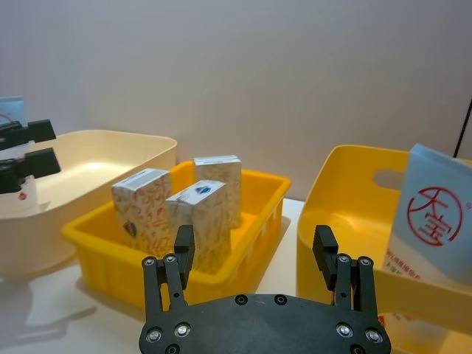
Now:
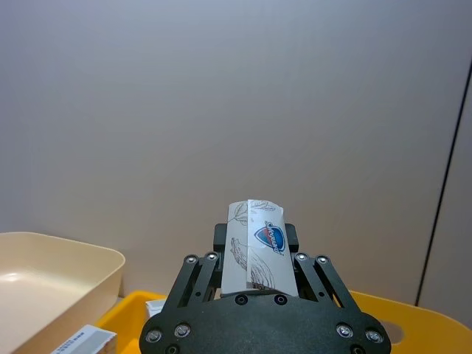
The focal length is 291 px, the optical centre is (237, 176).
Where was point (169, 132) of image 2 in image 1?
[199, 14]
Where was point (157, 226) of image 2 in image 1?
[200, 110]
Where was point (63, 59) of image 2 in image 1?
out of view
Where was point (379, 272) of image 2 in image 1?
[415, 129]
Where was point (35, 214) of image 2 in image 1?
[101, 115]
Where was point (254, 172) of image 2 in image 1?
[283, 41]
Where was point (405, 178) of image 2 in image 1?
[450, 19]
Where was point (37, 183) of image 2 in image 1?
[96, 86]
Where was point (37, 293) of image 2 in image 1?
[113, 175]
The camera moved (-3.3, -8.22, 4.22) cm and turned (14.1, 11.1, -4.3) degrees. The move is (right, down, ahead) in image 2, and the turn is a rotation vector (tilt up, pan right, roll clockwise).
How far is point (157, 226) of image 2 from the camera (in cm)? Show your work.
In image 1: (200, 110)
Lens distortion: small
Without the rotation = (200, 110) rotated by (-14.1, -11.1, 4.3) degrees = (145, 177)
Parallax in y = 177 - 226 = -49 px
Pixels from centre = 177 - 176 = 1 px
Depth = (focal length × move down - pixels from centre × move ahead) / parallax = (291 × (-8.22) - 1 × 4.22) / (-49) = (-2392.02 - 4.22) / (-49) = -2396.24 / (-49) = 48.9 cm
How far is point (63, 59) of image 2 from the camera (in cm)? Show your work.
In image 1: out of view, so can't triangulate
Depth ≈ 48.7 cm
